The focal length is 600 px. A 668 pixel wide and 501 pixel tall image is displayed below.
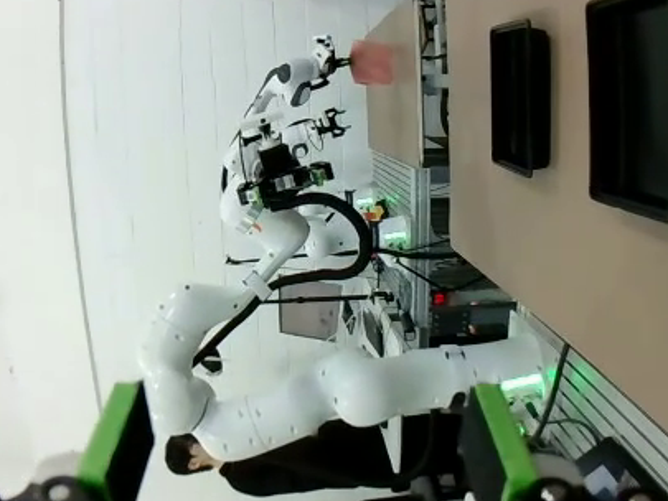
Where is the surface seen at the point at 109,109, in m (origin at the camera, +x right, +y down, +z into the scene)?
(-1.432, -0.901, 3.511)

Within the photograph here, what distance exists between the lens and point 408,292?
87.79 inches

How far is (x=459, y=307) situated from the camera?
88.70 inches

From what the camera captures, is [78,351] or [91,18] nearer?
[91,18]

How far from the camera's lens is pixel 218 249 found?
3.779 meters

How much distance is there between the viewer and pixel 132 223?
3.686 m

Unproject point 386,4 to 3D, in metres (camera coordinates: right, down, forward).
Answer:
(0.357, -1.592, 3.583)

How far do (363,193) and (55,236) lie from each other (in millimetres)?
2053

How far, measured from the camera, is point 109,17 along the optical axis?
3.379m

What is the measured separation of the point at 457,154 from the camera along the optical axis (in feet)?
3.470

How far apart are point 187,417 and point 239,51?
9.880 ft

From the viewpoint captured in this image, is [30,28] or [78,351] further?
[78,351]

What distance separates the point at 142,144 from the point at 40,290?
1.207 m

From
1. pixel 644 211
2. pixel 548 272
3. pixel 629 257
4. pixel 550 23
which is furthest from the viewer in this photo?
pixel 548 272

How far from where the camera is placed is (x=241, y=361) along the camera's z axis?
3.482 meters

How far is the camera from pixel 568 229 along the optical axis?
2.123 ft

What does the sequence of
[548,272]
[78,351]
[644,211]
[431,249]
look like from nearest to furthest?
[644,211]
[548,272]
[431,249]
[78,351]

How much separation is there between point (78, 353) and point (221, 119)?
73.19 inches

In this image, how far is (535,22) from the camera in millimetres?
677

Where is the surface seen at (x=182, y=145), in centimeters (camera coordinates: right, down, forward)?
(-96.3, -66.6, 362.4)

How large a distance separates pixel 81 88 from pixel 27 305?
1503 millimetres

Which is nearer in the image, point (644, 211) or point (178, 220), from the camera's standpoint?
point (644, 211)

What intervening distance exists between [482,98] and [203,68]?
2.988 m
